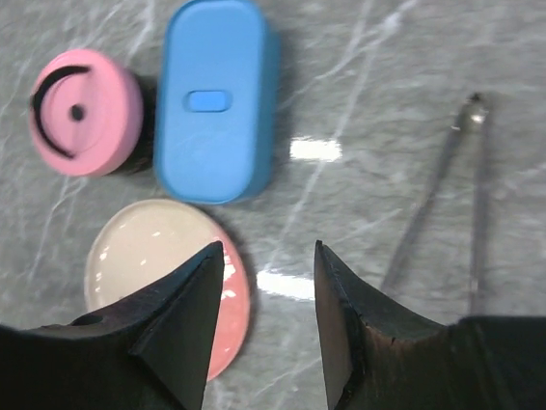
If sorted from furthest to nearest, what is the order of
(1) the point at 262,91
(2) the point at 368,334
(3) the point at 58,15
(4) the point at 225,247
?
(3) the point at 58,15 → (4) the point at 225,247 → (1) the point at 262,91 → (2) the point at 368,334

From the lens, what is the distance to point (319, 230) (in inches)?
14.41

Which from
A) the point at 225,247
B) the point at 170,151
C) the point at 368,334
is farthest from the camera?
the point at 225,247

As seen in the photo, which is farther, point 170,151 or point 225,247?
point 225,247

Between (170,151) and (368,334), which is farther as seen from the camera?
(170,151)

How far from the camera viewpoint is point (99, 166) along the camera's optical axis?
0.362m

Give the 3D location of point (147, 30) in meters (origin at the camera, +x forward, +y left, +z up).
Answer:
(0.428, 0.142, 0.197)

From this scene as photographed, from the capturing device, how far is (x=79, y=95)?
36.7cm

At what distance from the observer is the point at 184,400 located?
96mm

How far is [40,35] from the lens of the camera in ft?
1.586

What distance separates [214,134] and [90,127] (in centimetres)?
12.3

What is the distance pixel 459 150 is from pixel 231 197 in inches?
7.97

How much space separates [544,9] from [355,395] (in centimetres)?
36.3

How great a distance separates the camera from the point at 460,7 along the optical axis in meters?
0.319

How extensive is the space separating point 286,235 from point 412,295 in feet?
0.425

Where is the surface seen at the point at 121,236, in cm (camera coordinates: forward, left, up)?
(43.7, 17.4, -3.6)

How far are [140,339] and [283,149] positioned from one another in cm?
32.1

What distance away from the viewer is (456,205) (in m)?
0.324

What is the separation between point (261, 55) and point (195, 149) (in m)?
0.102

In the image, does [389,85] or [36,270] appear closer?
[389,85]

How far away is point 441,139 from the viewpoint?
327 mm

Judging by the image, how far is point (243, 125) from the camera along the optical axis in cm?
33.5

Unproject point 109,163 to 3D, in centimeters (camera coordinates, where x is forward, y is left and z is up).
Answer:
(36.4, 15.6, 4.0)
